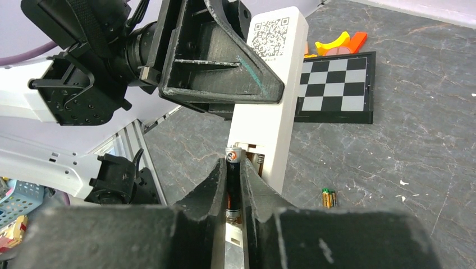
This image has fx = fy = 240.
Is the separation between the dark battery at (233, 151) and the tool tip below 20 mm? Answer in JSON.
=> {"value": true}
Would moving the gripper 100 mm in its pointing direction leave it still before the checkerboard at (338, 75)? Answer in JSON.
=> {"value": true}
Right or left: which way to slide the gripper toward the checkerboard at (338, 75)? Answer in JSON.
=> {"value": "right"}
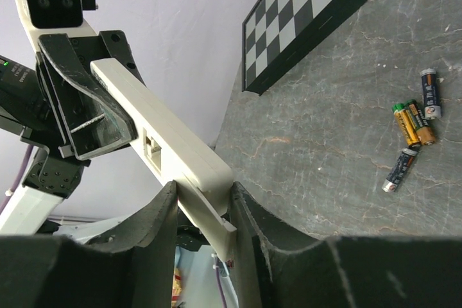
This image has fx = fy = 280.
Is the separation between the black-and-white checkerboard at (278, 19) and the tool tip below 700 mm? Answer in JSON.
=> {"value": true}
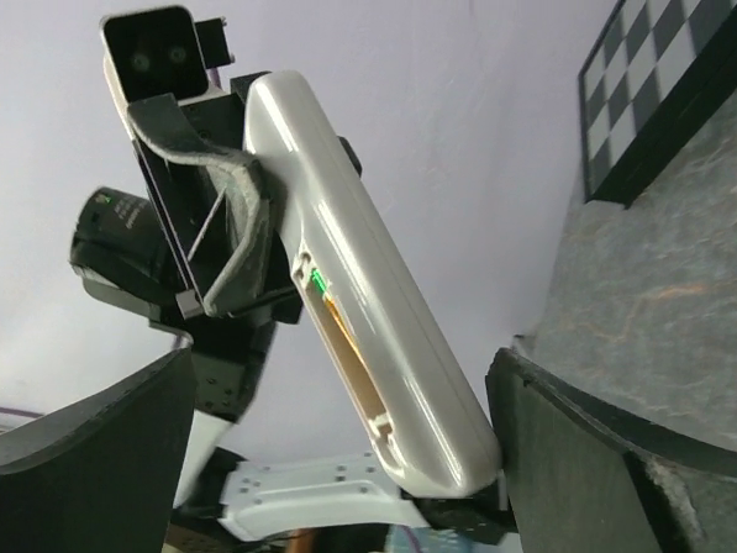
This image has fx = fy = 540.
Is the separation between the folding checkerboard at (678, 49) and the tool tip below 500 mm? Answer in JSON.
=> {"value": true}
